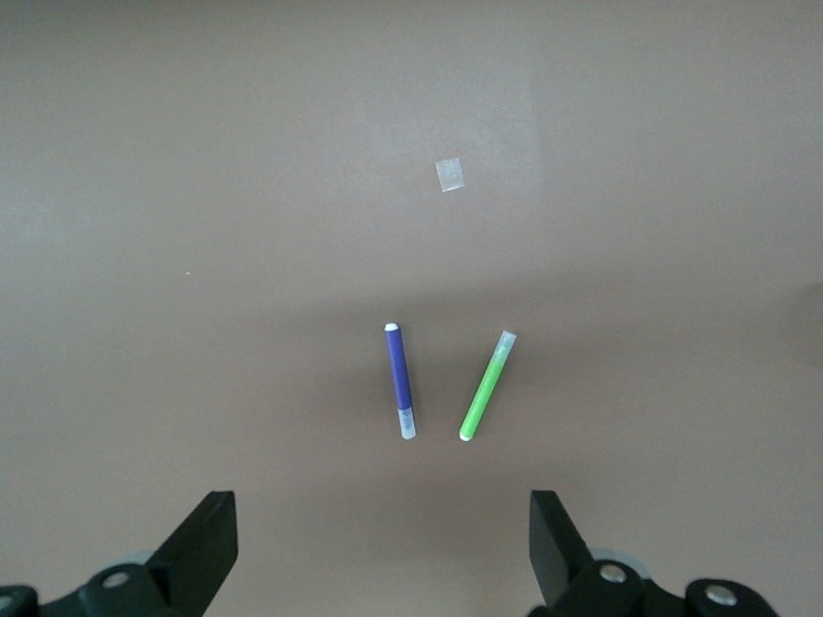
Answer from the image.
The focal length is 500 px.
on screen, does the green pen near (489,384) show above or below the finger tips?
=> Above.
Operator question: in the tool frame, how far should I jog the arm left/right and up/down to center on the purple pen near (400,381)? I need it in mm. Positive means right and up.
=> [-7, -46]
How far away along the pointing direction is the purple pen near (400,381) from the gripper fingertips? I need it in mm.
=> 386
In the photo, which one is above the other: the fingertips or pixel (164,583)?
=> The fingertips.
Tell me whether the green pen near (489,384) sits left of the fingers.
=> Nope.
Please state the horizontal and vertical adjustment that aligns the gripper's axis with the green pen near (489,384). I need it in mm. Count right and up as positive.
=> [90, -49]
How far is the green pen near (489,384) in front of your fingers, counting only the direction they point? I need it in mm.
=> 379
